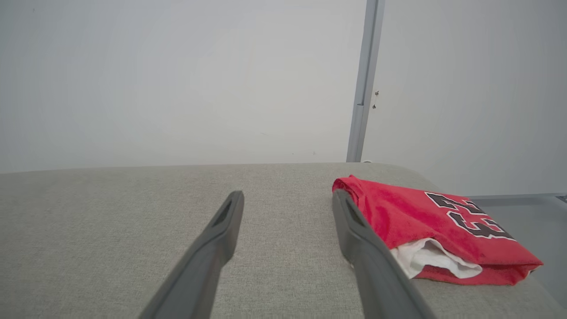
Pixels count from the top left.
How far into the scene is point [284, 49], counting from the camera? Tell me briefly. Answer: The camera is separated from point [284, 49] by 544 mm.
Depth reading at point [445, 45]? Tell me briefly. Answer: The depth of point [445, 45] is 618 mm.
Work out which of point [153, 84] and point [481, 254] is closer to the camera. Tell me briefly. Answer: Of point [153, 84] and point [481, 254], the one in front from the camera's view is point [481, 254].
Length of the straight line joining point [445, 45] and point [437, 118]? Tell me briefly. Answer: As the crow flies, point [445, 45] to point [437, 118] is 224 mm.
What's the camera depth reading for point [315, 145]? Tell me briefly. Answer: Point [315, 145] appears at a camera distance of 668 mm.
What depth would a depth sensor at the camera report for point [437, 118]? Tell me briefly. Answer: The camera sees point [437, 118] at a depth of 723 mm.
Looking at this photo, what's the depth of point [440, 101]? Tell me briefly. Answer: From where the picture was taken, point [440, 101] is about 697 mm away.
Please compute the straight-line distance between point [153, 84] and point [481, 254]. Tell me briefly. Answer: From point [153, 84] to point [481, 254] it is 708 mm.
